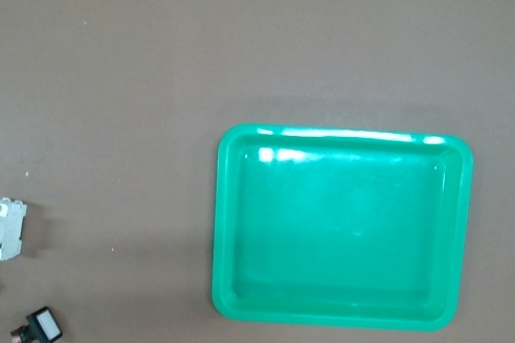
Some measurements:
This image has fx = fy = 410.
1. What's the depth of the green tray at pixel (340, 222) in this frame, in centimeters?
56.1 centimeters
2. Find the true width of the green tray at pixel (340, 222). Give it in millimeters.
335 millimeters
